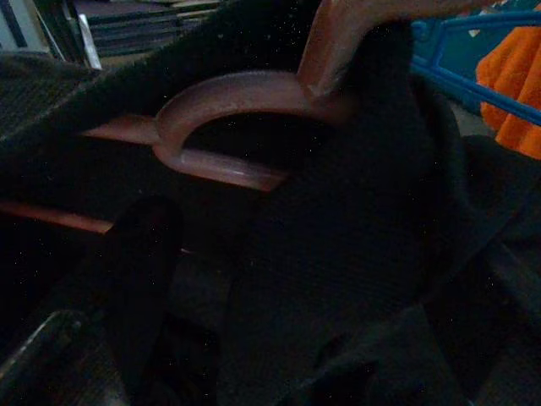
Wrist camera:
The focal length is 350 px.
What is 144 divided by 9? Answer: 144 divided by 9 is 16.
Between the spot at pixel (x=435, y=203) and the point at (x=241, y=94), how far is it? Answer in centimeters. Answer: 4.2 cm.
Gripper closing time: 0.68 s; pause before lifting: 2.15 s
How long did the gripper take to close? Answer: The gripper took 0.68 s to close.
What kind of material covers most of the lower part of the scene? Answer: Dark, black-looking fabric covers most of the lower part of the scene.
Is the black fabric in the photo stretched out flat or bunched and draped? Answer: The black fabric is bunched and draped.
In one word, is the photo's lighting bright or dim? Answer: Dim
